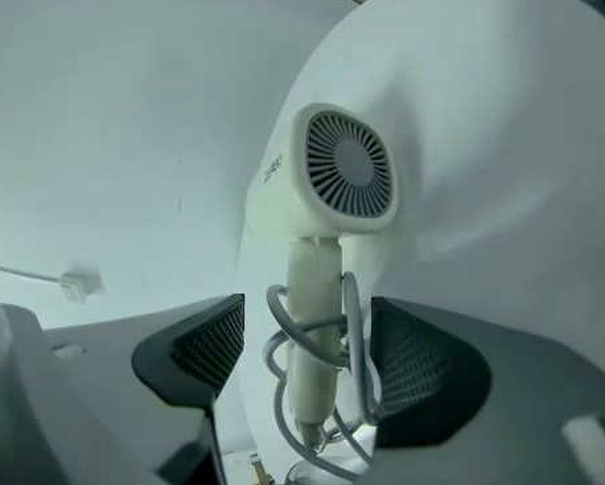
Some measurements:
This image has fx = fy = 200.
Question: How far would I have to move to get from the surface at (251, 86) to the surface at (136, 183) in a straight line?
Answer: 35.9 cm

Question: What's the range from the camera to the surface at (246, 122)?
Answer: 40.6 cm

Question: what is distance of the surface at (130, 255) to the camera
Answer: 48.0 cm

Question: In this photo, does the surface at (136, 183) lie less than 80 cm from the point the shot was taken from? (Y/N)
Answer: Y

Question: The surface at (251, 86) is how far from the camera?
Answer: 36.0 cm

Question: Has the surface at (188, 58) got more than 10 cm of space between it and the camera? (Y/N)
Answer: Y

